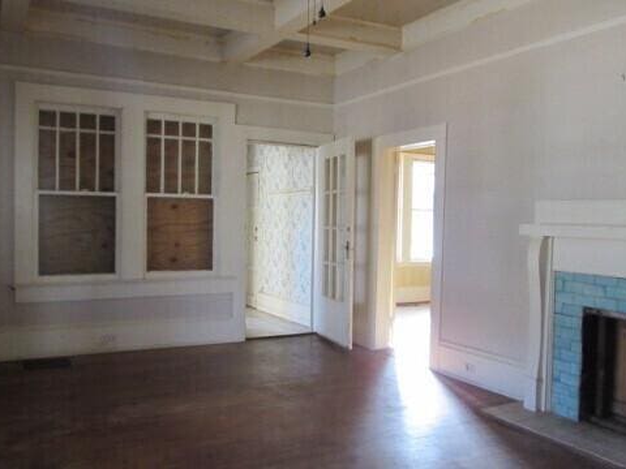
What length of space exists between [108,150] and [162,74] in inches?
35.8

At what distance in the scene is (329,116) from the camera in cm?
652

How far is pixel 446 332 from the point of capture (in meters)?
5.05

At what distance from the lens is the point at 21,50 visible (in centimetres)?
494

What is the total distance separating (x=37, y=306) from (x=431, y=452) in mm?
3634

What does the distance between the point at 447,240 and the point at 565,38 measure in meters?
1.77

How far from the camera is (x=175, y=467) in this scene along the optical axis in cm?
300

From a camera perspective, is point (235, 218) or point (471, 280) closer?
point (471, 280)

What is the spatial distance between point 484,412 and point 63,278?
12.3 ft

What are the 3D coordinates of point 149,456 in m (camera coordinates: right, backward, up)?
(-0.89, -3.12, -1.21)

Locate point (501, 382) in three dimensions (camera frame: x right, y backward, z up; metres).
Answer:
(1.42, -4.50, -1.12)

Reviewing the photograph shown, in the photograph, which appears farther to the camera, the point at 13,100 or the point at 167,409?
the point at 13,100

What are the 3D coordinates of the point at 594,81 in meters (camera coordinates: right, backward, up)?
(1.82, -3.89, 1.00)

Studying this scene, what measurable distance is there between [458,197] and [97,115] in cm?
336

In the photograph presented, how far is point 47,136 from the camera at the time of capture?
5137mm

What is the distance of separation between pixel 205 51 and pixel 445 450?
14.0 feet

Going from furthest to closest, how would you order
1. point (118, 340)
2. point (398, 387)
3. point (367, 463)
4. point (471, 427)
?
point (118, 340), point (398, 387), point (471, 427), point (367, 463)

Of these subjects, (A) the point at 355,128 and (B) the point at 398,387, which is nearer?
(B) the point at 398,387

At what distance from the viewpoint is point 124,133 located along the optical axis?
17.7ft

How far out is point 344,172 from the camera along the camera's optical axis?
585 centimetres

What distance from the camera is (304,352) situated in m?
5.62

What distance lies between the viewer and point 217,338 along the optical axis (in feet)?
19.4

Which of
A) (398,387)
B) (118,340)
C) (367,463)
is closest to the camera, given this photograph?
(367,463)
